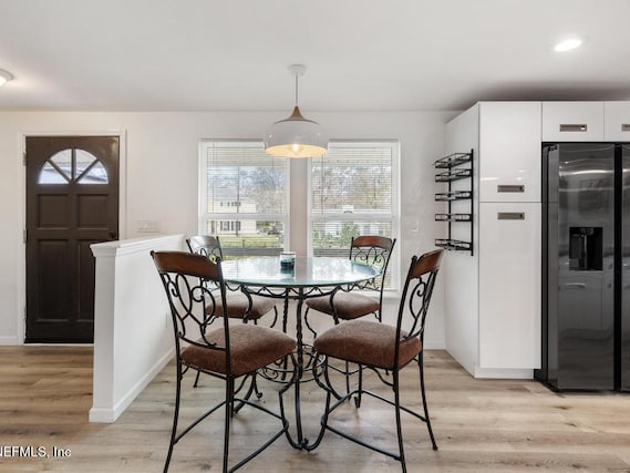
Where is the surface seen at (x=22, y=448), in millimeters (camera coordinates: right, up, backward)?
(-1546, -1117, -1772)

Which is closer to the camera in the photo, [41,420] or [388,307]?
[41,420]

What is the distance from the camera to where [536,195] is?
267cm

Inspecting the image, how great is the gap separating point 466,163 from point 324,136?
1343 mm

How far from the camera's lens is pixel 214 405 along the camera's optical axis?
2227 mm

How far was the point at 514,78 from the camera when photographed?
2.58 metres

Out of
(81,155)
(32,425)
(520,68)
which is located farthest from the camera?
(81,155)

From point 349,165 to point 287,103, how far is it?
2.66ft

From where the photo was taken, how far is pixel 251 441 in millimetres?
1887

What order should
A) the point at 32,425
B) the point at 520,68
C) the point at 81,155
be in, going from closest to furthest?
the point at 32,425
the point at 520,68
the point at 81,155

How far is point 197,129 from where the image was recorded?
129 inches

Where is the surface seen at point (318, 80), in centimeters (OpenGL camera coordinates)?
(2, 116, -258)

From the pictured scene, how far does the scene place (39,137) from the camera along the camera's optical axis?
3.21 m

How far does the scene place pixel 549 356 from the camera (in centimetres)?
263

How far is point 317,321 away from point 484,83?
2.41m

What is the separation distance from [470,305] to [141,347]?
8.29 feet

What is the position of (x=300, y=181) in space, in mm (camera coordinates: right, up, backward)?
(-143, 530, -3319)

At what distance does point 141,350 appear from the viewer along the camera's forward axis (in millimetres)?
2414

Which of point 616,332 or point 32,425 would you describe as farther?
point 616,332

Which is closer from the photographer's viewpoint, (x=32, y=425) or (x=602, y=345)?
(x=32, y=425)

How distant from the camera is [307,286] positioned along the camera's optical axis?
1670mm

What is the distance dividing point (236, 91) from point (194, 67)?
0.48m

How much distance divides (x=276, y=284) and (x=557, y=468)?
5.43 feet
